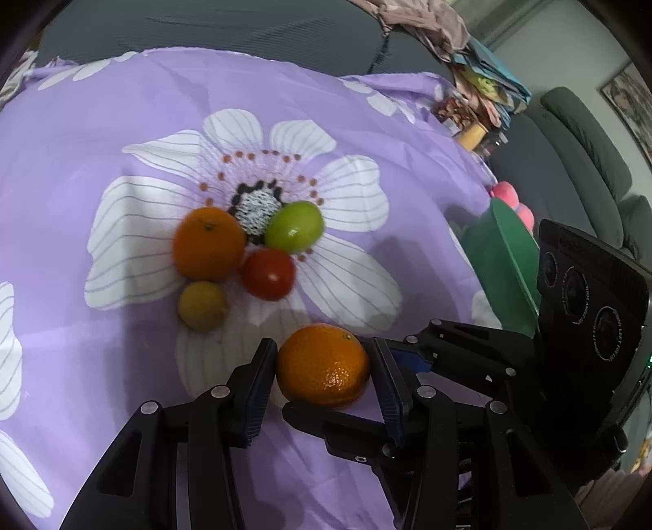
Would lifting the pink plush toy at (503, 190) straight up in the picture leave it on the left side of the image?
No.
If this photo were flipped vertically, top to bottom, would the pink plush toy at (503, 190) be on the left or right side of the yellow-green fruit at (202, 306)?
Right.
